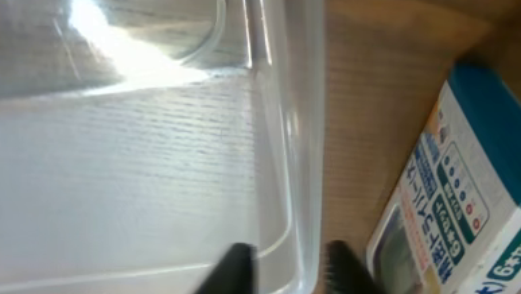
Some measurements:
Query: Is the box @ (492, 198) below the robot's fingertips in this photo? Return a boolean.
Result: False
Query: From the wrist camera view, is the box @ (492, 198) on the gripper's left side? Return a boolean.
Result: False
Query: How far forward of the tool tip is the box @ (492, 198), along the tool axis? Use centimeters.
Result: 4.4 cm
